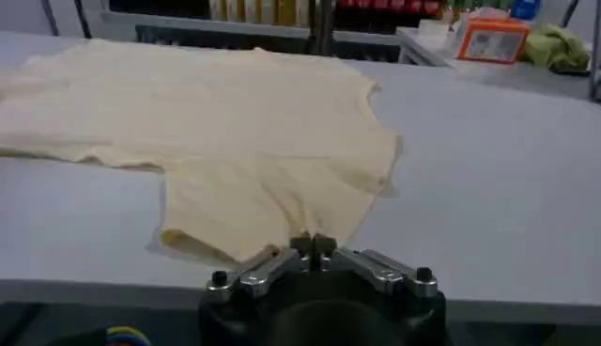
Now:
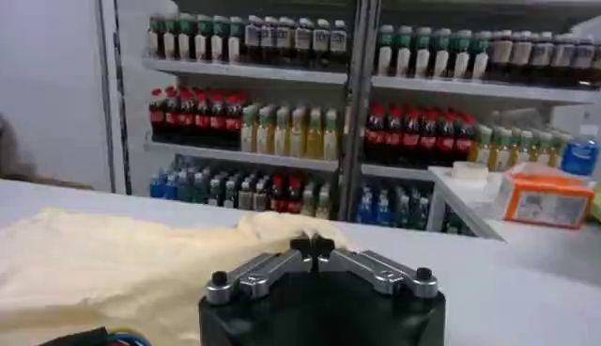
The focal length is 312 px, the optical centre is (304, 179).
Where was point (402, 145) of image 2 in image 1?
[372, 8]
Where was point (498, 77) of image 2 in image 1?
out of view
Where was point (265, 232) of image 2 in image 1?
[262, 62]
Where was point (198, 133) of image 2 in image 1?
[161, 1]
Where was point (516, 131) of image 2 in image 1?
out of view
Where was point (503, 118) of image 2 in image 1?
out of view
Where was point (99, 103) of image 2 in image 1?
out of view
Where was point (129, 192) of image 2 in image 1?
hidden
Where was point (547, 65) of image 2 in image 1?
out of view
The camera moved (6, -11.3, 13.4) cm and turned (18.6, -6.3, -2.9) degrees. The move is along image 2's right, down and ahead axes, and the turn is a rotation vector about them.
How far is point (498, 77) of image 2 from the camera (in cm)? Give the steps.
In image 1: out of view, so can't triangulate
Estimated depth ≈ 122.7 cm
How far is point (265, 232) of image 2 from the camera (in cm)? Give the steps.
In image 1: (262, 62)
Lens distortion: small
With the camera's turn undone = (262, 62) rotated by (-18.6, 6.3, 2.9) degrees = (301, 168)
Disparity in y = 168 − 232 = -64 px
Pixels from centre = 168 − 179 = -11 px
Depth = (focal length × move down − pixels from centre × move ahead) / disparity = (312 × (-11.3) − (-11) × 13.4) / (-64) = (-3525.6 − (-147.4)) / (-64) = -3378.2 / (-64) = 52.8 cm
